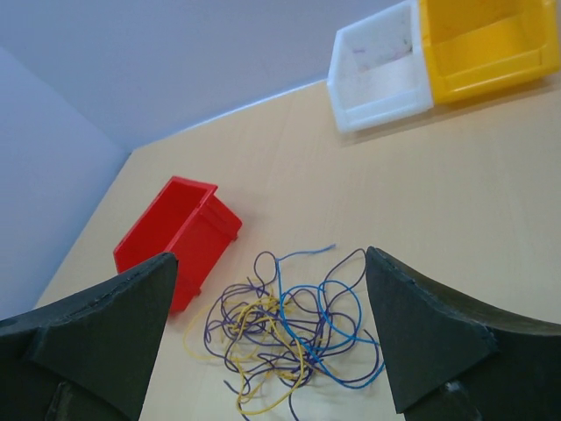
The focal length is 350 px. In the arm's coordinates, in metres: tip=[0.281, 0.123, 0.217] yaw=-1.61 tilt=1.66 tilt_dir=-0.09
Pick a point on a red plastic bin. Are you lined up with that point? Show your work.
Red plastic bin: at (186, 223)
Where the gripper would land if lowered straight down: (403, 393)
Offset right in the image ≈ -0.193 m
Offset up in the image ≈ 0.205 m
Image right, in the arm's axes = (cos(yaw), sin(yaw)) = (cos(-1.61), sin(-1.61)) = (-0.039, -0.999)
Image up, in the arm's axes = (-sin(yaw), cos(yaw)) = (0.999, -0.039)
Move = offset right × image right + offset up × image up = -0.193 × (-0.039, -0.999) + 0.205 × (0.999, -0.039) = (0.212, 0.185) m
Goal = tip + move = (0.281, 0.123) + (0.212, 0.185) = (0.493, 0.308) m
Length of the move = √(0.212² + 0.185²) = 0.281 m
Lined up (within 0.02 m)? 0.281 ≥ 0.02, so no
